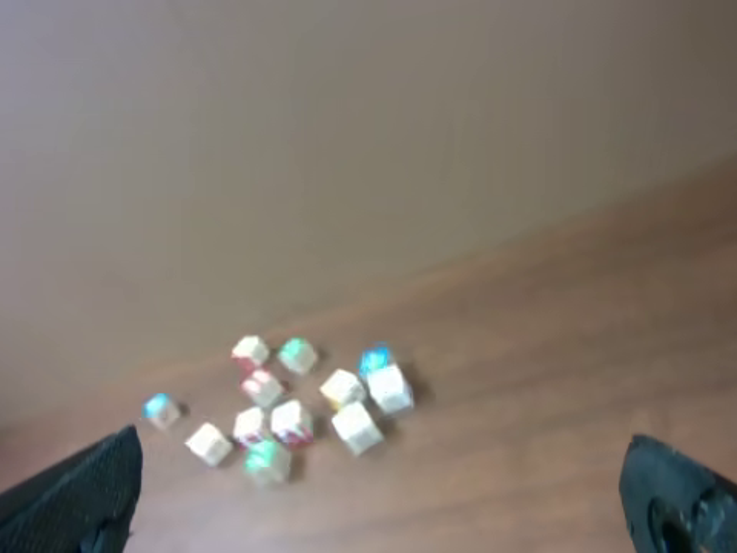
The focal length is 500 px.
### Which has more distance from the camera: the spot at column 725, row 519 or the spot at column 301, row 126? Tell me briefly.
Looks like the spot at column 301, row 126.

### Estimate, in the real 3D scene, the distance from the spot at column 627, row 171 to the spot at column 478, row 103. Roughly is fine. Tell me briefly.
Straight line: 20 cm.

### The spot at column 40, row 284 is how far from the camera? Roughly is fine. Answer in a sentence.
It's roughly 72 cm from the lens.

### Measure how much further back the spot at column 317, row 255 is relative to the spot at column 682, row 460. Roughly is fine. Tell me briefly.
Approximately 58 cm.

### How far back from the lens is the spot at column 627, row 171? Roughly is fine. Tell me briefly.
Around 57 cm.

### How much distance separates the camera from the spot at column 478, row 103? Roughly is fine. Answer in a sentence.
It's about 54 cm away.

